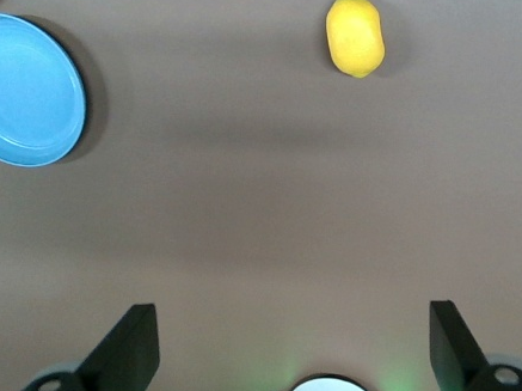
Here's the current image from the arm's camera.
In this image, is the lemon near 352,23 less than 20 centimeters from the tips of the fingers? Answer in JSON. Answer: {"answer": false}
